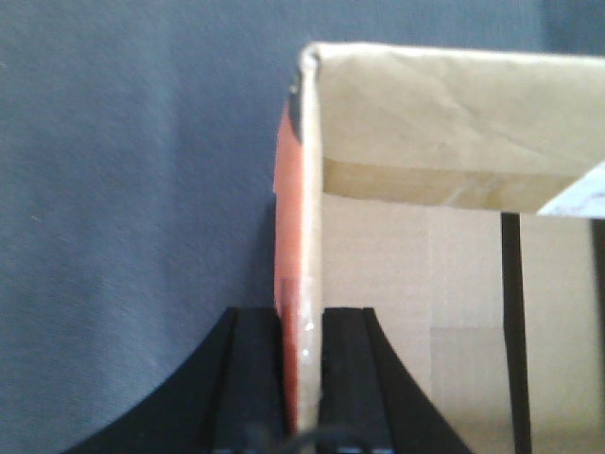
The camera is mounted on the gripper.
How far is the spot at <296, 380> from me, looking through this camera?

8.1 cm

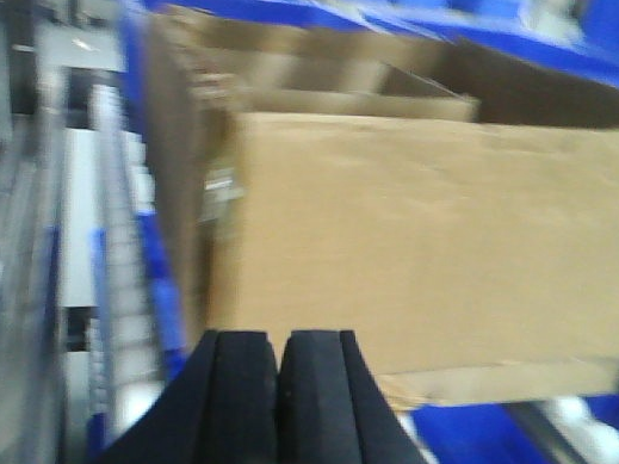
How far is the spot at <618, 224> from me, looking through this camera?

36.0 cm

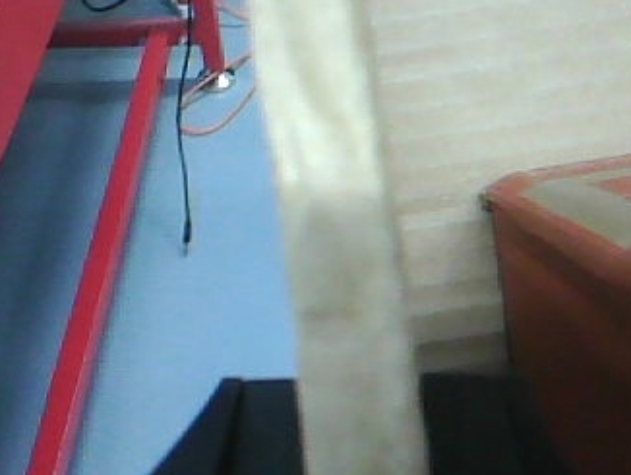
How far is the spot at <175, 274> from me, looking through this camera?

111.2 cm

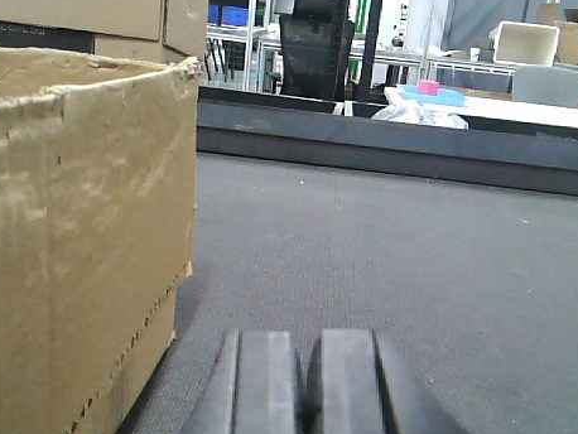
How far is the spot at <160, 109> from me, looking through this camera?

34.0 cm

